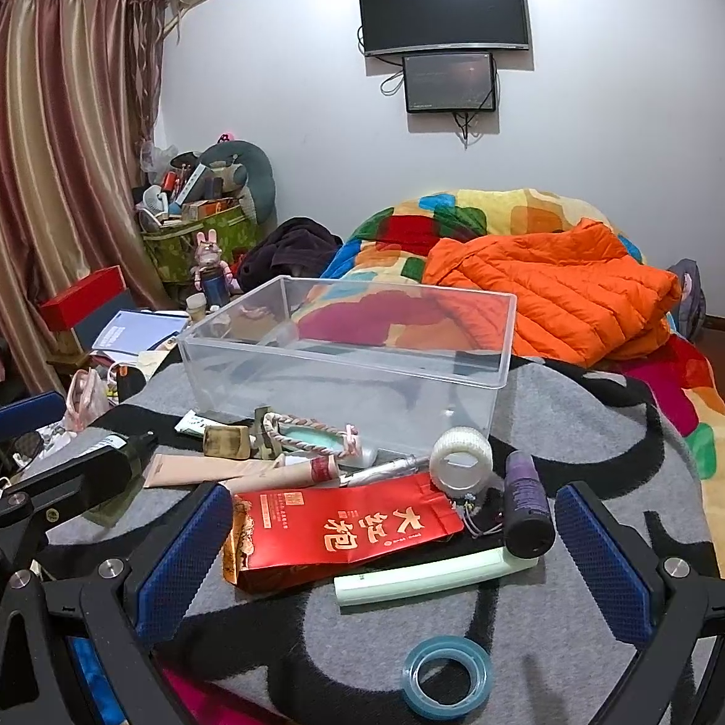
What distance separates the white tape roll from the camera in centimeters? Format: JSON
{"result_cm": 22.1}
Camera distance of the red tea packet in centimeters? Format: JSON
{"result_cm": 18.2}
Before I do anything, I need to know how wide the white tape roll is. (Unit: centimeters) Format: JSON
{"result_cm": 3.8}
